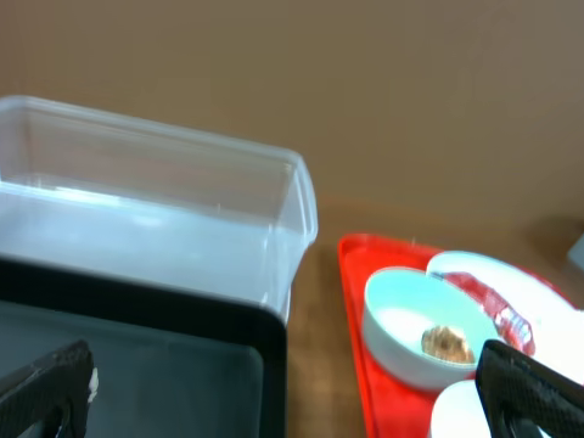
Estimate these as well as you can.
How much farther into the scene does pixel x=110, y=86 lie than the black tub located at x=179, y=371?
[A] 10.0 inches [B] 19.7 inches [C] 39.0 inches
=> A
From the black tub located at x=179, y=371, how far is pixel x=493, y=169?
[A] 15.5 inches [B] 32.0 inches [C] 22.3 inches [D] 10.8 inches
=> C
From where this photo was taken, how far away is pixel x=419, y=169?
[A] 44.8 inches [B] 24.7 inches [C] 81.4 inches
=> B
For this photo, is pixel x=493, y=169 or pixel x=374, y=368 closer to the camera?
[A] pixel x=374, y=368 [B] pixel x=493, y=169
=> A
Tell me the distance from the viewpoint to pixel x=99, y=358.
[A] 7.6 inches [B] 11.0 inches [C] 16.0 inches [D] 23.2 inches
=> B
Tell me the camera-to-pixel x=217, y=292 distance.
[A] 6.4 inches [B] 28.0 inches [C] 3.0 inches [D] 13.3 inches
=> D
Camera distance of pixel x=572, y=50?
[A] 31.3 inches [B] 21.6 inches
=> B
